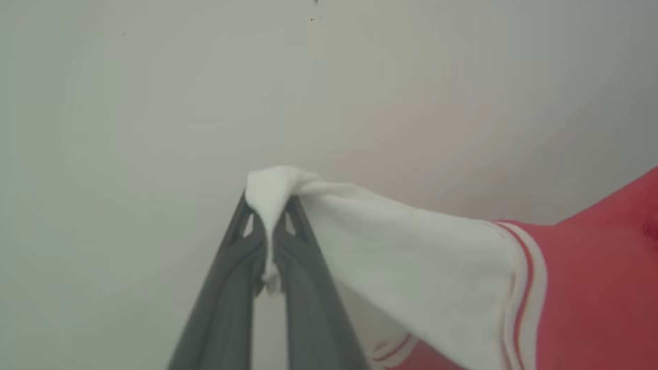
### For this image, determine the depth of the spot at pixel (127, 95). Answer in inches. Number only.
12.1

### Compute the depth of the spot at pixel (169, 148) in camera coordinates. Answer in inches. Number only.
13.2

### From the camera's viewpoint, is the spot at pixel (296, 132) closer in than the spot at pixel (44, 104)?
No

